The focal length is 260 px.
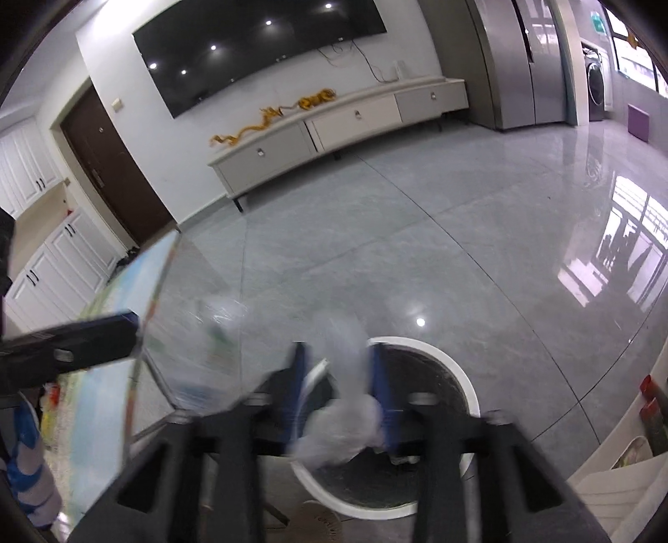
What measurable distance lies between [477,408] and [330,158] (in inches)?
69.80

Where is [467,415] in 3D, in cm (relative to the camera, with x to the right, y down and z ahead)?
(4.0, 4.1, 6.5)

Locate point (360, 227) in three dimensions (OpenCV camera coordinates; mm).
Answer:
(84, -228, 1006)

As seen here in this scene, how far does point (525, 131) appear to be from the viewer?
121.5 centimetres

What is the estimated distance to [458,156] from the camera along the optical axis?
3.859 feet

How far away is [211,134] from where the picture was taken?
55.40 inches

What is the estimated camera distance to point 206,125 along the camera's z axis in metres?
1.35

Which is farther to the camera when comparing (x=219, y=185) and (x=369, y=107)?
(x=219, y=185)

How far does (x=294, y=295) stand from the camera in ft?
2.85

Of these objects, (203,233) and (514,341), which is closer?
(514,341)

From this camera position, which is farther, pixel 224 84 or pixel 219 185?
pixel 219 185

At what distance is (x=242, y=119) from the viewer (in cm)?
139.9

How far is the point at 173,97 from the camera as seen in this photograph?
1076mm

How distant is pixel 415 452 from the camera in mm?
63

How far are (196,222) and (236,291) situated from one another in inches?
48.19

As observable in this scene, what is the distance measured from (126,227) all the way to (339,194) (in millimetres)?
2589

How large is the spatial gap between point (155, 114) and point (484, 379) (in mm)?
2232

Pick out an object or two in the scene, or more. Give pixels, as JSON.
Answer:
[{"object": "blurred clear plastic bag", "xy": [347, 435]}]
